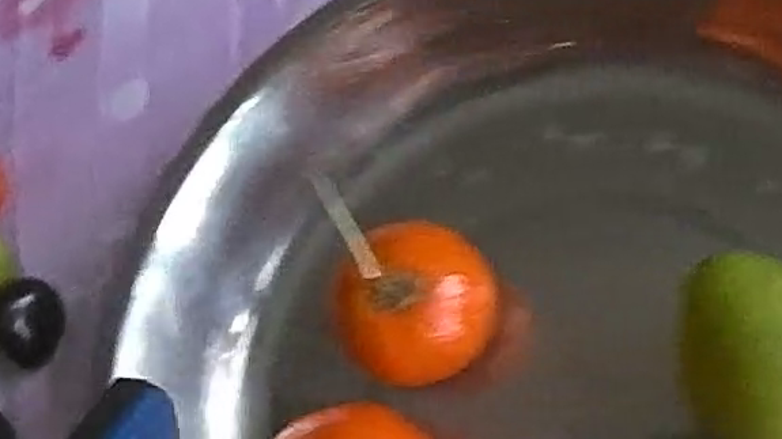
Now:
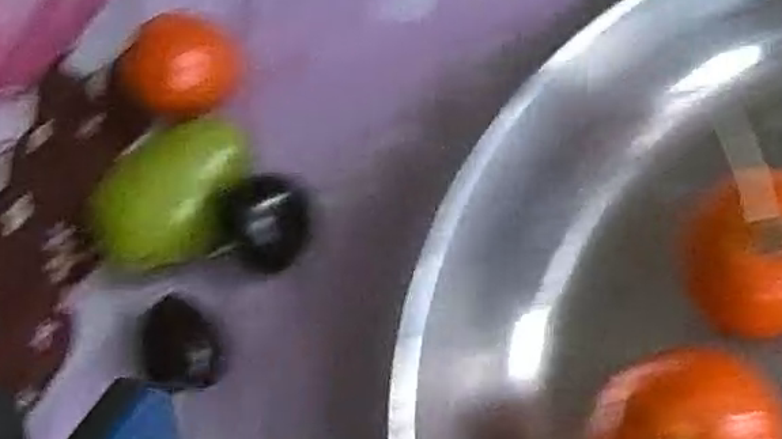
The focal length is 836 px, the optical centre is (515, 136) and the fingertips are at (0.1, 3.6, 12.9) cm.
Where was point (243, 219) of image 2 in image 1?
[5, 320]
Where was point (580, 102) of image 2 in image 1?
[245, 181]
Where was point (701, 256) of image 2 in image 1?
[343, 316]
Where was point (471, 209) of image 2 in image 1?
[157, 295]
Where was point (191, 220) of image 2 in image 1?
out of view
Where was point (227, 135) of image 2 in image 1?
out of view
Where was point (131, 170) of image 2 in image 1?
out of view
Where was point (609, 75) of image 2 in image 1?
[270, 150]
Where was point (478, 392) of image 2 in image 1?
out of view
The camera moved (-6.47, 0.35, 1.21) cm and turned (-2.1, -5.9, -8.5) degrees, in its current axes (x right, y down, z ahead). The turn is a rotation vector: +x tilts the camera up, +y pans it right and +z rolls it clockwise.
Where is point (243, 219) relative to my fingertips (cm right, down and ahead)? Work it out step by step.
Same point in image 1: (5, 320)
Lens distortion: too large to triangulate
Depth ≈ 21.7 cm
Right of the camera ≈ -7.4 cm
Down from the camera ≈ 2.2 cm
From the fingertips = (right, down, depth) - fingertips = (-7.4, 2.2, 21.7) - (0.1, 3.6, 12.9) = (-7.5, -1.4, 8.8) cm
Between the fingers? no
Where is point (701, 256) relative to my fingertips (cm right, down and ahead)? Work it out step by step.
Same point in image 1: (343, 316)
Lens distortion: small
Corrected for the turn = (343, 316) rotated by (2.1, 5.9, 8.5) degrees = (410, 261)
Parallax in x = 410 - 701 = -291 px
Pixels from centre = 410 - 515 = -105 px
Depth = (focal length * move right - pixels from centre * move ahead) / parallax = (836 * (-6.47) - (-105) * 1.21) / (-291) = (-5408.92 - (-127.05)) / (-291) = -5281.87 / (-291) = 18.2 cm
Right of the camera = (x - centre x) * depth / focal length = (701 - 515) * 18.2 / 836 = 4.0 cm
Down from the camera = (y - centre y) * depth / focal length = (256 - 136) * 18.2 / 836 = 2.6 cm
From the fingertips = (right, down, depth) - fingertips = (4.0, 2.6, 18.2) - (0.1, 3.6, 12.9) = (3.9, -1.0, 5.3) cm
Between the fingers? no
